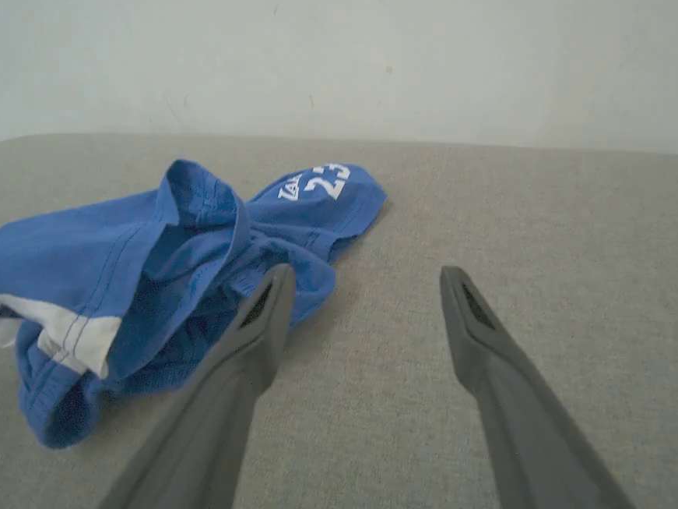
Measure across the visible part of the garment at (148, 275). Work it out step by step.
Actual size ≈ 24.9 cm
Endpoints: (14, 348), (353, 165)
Apparent size = √((353 − 14)² + (348 − 165)²) = 385 px
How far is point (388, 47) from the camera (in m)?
0.514
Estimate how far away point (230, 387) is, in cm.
7.2
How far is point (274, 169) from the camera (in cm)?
40.6
